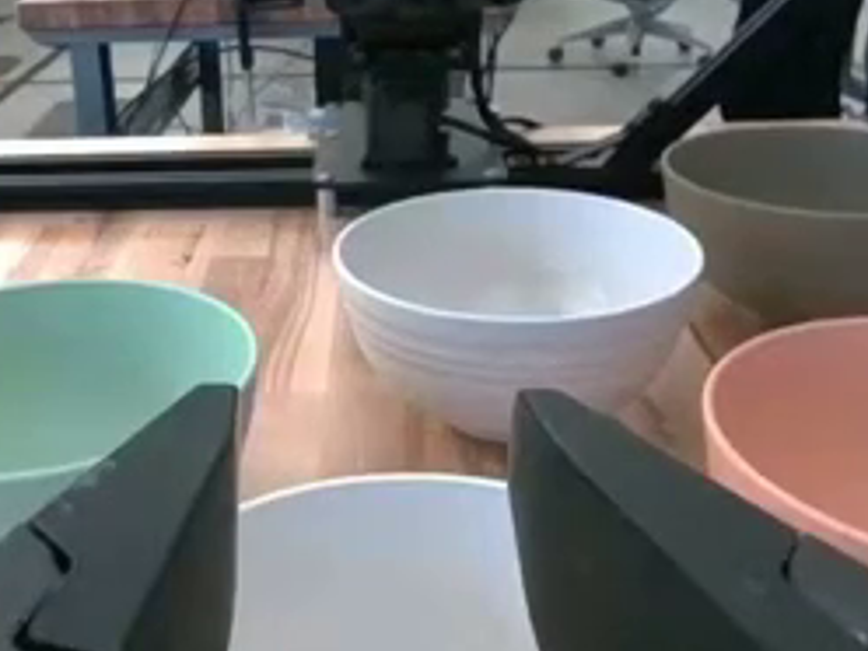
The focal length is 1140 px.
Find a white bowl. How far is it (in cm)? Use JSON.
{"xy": [512, 288], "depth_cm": 53.0}
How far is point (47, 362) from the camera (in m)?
0.445
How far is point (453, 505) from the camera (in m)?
0.309
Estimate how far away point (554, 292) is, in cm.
52.3
